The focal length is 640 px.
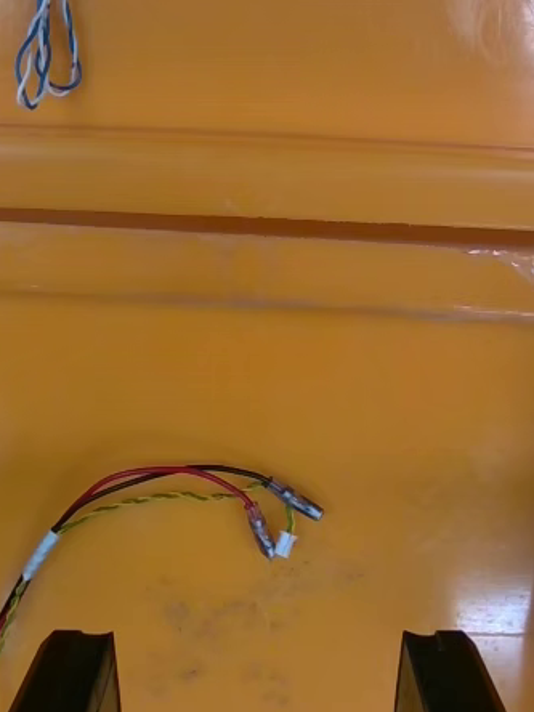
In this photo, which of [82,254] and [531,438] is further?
[531,438]

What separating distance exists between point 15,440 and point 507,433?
0.17m

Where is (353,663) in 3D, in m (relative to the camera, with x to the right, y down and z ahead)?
(0.034, 0.119, 0.247)

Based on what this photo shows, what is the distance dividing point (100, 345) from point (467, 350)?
12.1cm

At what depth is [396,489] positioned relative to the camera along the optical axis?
8.87 inches

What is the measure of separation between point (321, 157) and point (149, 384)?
0.11 meters

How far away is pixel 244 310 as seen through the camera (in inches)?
8.04

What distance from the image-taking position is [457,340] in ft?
0.69

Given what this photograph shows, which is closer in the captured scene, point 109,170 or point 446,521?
point 109,170

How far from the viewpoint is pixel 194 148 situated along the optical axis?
0.429 ft

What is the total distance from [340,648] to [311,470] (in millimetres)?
77

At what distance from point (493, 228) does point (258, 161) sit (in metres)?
0.05

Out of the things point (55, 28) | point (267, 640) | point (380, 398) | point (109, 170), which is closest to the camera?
point (109, 170)

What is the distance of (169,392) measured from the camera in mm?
211

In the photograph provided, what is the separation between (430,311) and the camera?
0.468 ft

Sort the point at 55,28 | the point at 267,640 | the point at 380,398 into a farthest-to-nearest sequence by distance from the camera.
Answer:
1. the point at 267,640
2. the point at 380,398
3. the point at 55,28

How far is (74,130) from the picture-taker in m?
0.18

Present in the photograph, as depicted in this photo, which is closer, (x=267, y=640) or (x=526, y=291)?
(x=526, y=291)

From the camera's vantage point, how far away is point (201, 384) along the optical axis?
211 millimetres

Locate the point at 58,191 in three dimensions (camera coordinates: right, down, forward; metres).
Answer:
(-0.044, -0.034, 0.131)

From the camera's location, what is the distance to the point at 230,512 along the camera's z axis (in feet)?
0.74

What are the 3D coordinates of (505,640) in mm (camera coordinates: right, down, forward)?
(93, 110, 247)

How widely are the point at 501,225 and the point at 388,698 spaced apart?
0.662ft
